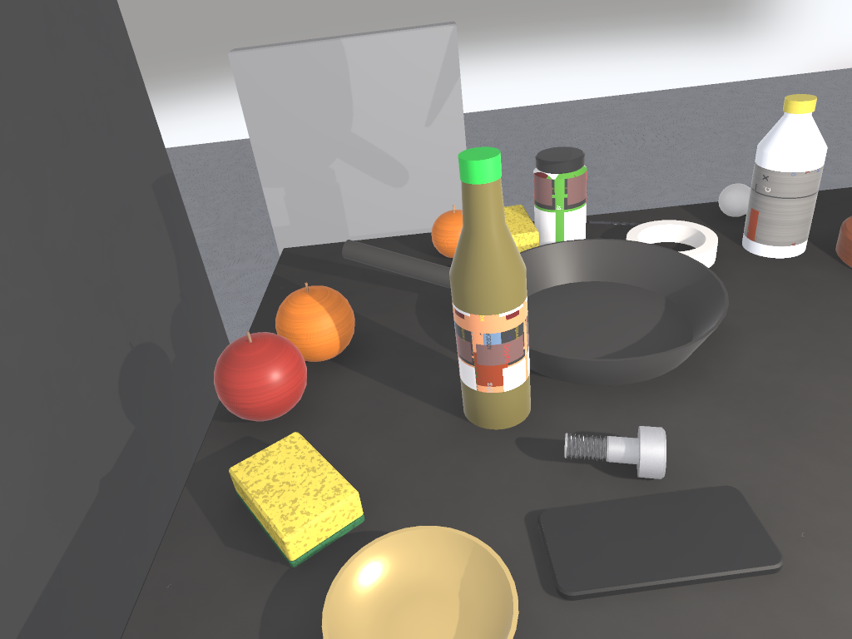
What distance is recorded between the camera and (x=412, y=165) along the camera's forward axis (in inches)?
80.56

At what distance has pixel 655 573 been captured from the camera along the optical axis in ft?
1.339

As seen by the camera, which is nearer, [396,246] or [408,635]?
[408,635]

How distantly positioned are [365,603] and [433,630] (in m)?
0.047

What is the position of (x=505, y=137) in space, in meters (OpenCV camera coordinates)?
(0.525, -1.201, 4.256)

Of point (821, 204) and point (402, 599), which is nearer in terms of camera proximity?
point (402, 599)

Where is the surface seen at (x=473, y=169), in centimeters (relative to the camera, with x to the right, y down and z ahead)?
(3.3, -10.4, 44.7)

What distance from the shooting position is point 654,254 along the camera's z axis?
27.81 inches

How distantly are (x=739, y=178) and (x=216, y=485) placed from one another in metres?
3.322

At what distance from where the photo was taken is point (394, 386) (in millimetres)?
618

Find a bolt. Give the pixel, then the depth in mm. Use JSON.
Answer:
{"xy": [626, 450], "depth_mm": 478}

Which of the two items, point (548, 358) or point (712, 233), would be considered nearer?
point (548, 358)

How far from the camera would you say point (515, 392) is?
0.534 m

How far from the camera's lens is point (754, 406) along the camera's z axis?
1.769 ft

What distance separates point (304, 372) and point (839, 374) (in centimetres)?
47.1

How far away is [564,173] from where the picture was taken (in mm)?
756

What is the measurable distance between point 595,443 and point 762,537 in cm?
12.4

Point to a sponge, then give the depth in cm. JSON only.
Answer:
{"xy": [297, 497], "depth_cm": 46.7}

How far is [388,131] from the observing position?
1.990 meters
